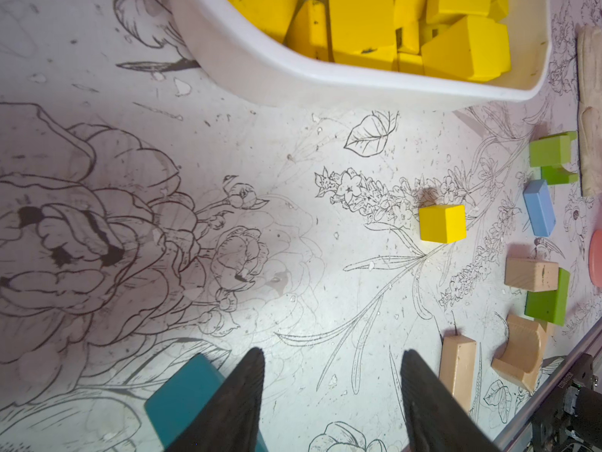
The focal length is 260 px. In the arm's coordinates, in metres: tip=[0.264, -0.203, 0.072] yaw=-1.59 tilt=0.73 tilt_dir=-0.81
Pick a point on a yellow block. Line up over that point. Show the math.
Yellow block: pixel (307, 42)
Spot straight below the gripper: (275, 314)
Gap right in the image ~ 0.003 m
Gap up in the image ~ 0.130 m
Image right, in the arm's axes = (cos(yaw), sin(yaw)) = (cos(-1.59), sin(-1.59)) = (-0.019, -1.000)
Image up, in the arm's axes = (-sin(yaw), cos(yaw)) = (1.000, -0.019)
Move = gap right * image right + gap up * image up = 0.003 * (-0.019, -1.000) + 0.130 * (1.000, -0.019) = (0.130, -0.005) m
Target = tip + move = (0.264, -0.203) + (0.130, -0.005) = (0.394, -0.208) m
Distance to move = sqrt(0.130**2 + (-0.005)**2) = 0.130 m
Already lined up (within 0.02 m)? 0.130 >= 0.02, so no
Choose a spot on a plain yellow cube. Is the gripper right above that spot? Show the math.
Plain yellow cube: pixel (442, 221)
Spot straight below the gripper: (275, 314)
Gap right in the image ~ 0.121 m
Gap up in the image ~ 0.050 m
Image right, in the arm's axes = (cos(yaw), sin(yaw)) = (cos(-1.59), sin(-1.59)) = (-0.019, -1.000)
Image up, in the arm's axes = (-sin(yaw), cos(yaw)) = (1.000, -0.019)
Move = gap right * image right + gap up * image up = 0.121 * (-0.019, -1.000) + 0.050 * (1.000, -0.019) = (0.048, -0.122) m
Target = tip + move = (0.264, -0.203) + (0.048, -0.122) = (0.312, -0.325) m
Distance to move = sqrt(0.048**2 + (-0.122)**2) = 0.131 m
Lined up (within 0.02 m)? 0.131 >= 0.02, so no
